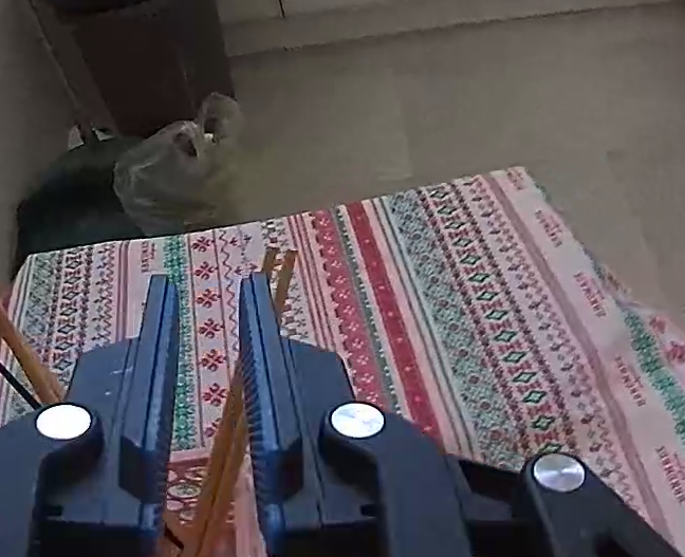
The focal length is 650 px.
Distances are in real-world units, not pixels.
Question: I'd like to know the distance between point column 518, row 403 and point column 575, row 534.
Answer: Roughly 345 mm.

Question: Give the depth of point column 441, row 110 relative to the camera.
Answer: Roughly 1047 mm.

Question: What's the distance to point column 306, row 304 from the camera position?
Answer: Roughly 477 mm.

